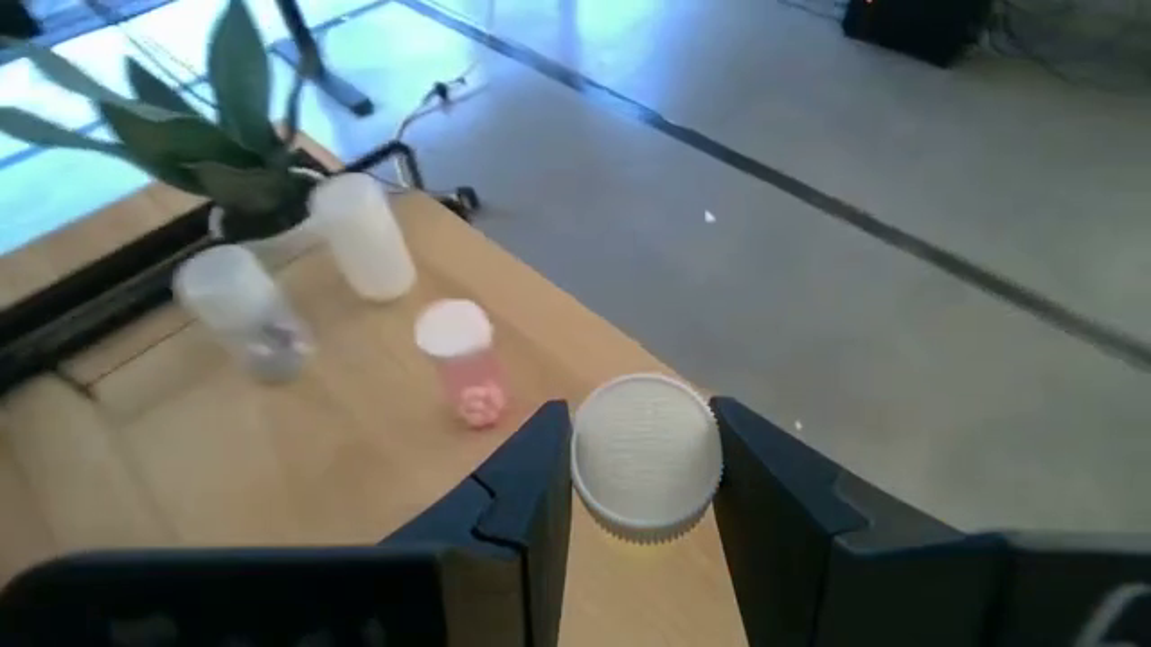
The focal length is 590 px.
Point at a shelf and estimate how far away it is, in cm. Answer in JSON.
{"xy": [270, 469], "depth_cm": 25.0}
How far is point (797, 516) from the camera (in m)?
0.066
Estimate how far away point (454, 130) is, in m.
2.182
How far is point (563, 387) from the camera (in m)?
0.272
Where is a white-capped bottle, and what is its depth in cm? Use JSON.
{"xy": [646, 455], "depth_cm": 9.3}
